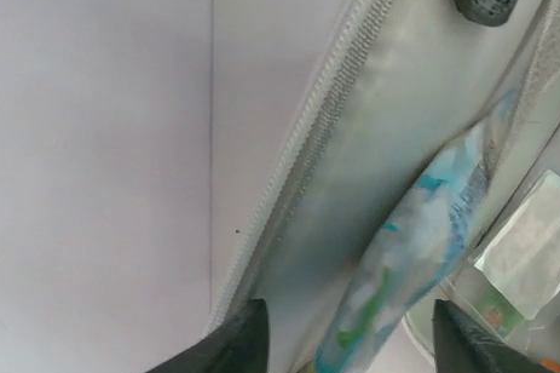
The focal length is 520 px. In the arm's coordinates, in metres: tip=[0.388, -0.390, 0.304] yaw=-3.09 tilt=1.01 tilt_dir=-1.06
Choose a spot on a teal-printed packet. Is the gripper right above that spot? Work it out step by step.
Teal-printed packet: at (419, 245)
Where the gripper would land: (359, 308)
Offset right in the picture ≈ 0.018 m
Offset up in the picture ≈ 0.018 m
Picture right, in the arm's axes = (cos(yaw), sin(yaw)) = (cos(-3.09), sin(-3.09)) = (-0.999, -0.052)
Picture up, in the arm's axes = (-sin(yaw), cos(yaw)) = (0.052, -0.999)
Move = offset right × picture right + offset up × picture up = 0.018 × (-0.999, -0.052) + 0.018 × (0.052, -0.999) = (-0.017, -0.019) m
Goal = tip + move = (0.388, -0.390) + (-0.017, -0.019) = (0.371, -0.409) m
Distance to move = √((-0.017)² + (-0.019)²) = 0.025 m
Lined up (within 0.02 m)? 0.025 ≥ 0.02, so no
